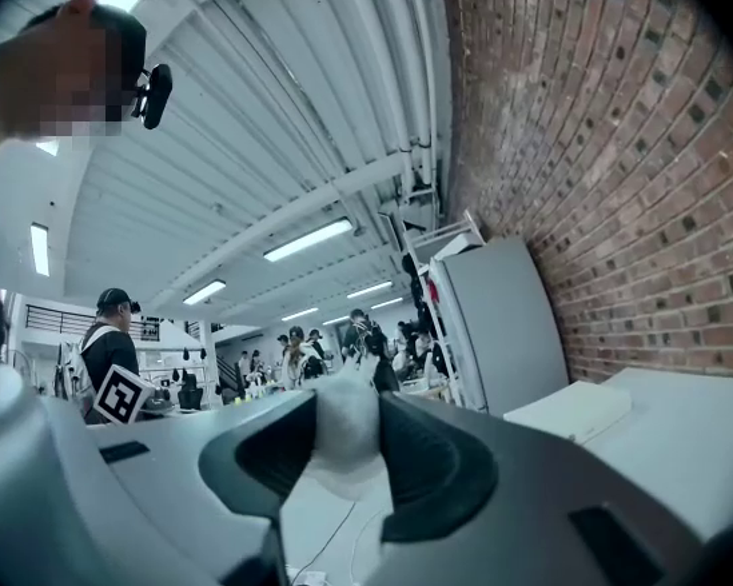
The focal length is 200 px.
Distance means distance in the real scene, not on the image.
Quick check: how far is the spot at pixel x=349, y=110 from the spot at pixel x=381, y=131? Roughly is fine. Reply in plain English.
Straight-line distance, the spot at pixel x=349, y=110 to the spot at pixel x=381, y=131: 0.4 metres.
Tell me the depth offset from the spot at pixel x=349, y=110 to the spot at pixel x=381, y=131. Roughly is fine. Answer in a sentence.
The spot at pixel x=381, y=131 is farther from the camera than the spot at pixel x=349, y=110 by 0.3 metres.
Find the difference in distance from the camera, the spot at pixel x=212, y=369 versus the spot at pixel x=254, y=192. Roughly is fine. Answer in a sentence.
The additional distance from the camera to the spot at pixel x=212, y=369, beyond the spot at pixel x=254, y=192, is 1.8 metres.
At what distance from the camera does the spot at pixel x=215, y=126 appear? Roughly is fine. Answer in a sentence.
Measured from the camera, the spot at pixel x=215, y=126 is 1.1 metres away.
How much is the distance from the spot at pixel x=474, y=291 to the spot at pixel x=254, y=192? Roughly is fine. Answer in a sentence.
The direct distance between the spot at pixel x=474, y=291 and the spot at pixel x=254, y=192 works out to 2.3 metres.
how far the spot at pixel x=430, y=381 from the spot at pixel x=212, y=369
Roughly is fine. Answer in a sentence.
A straight line from the spot at pixel x=430, y=381 to the spot at pixel x=212, y=369 would be 4.6 metres long.
